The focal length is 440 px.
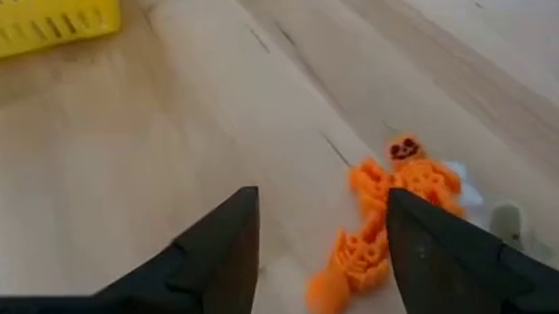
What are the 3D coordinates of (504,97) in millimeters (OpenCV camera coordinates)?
(92, -24, 175)

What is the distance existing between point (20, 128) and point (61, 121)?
0.02 meters

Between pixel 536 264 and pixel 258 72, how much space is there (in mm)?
144

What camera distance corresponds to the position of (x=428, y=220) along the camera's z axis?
86mm

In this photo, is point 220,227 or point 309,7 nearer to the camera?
point 220,227

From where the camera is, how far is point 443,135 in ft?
0.55

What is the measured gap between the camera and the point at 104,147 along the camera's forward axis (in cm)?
17.3

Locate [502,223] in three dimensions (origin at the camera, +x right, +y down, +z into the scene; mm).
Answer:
(63, 18, 123)

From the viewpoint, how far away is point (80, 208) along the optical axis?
157 millimetres

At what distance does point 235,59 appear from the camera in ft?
0.65

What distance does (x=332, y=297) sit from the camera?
0.13 metres

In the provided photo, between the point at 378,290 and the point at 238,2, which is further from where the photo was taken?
the point at 238,2

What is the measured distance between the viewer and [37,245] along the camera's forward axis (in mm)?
150

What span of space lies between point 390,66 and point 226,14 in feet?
0.29

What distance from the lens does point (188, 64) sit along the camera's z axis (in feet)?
0.65

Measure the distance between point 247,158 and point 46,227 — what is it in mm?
74

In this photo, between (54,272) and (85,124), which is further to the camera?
(85,124)
